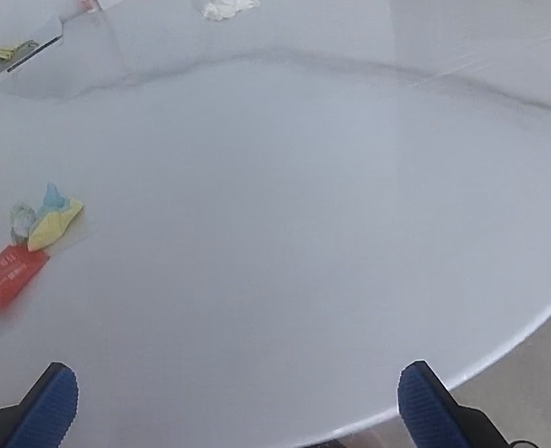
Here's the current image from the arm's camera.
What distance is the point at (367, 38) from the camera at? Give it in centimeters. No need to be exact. 46 centimeters
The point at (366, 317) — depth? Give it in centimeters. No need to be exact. 26 centimeters
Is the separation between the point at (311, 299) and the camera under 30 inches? Yes
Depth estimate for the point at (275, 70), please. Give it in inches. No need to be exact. 18 inches
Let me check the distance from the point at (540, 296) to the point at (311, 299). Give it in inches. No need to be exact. 6 inches
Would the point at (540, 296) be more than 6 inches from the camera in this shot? Yes
